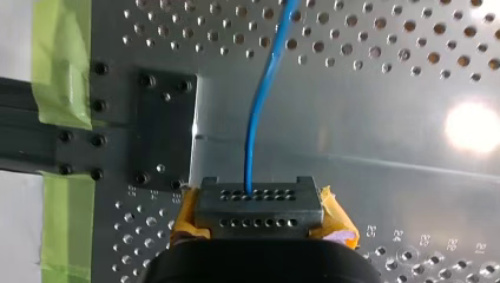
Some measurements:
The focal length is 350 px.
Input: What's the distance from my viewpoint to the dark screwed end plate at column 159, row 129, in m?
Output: The camera sees the dark screwed end plate at column 159, row 129 at a depth of 0.288 metres.
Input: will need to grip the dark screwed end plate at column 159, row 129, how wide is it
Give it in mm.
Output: The dark screwed end plate at column 159, row 129 measures 52 millimetres across.
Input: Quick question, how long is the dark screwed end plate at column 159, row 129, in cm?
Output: The longest measurement of the dark screwed end plate at column 159, row 129 is around 9.6 centimetres.
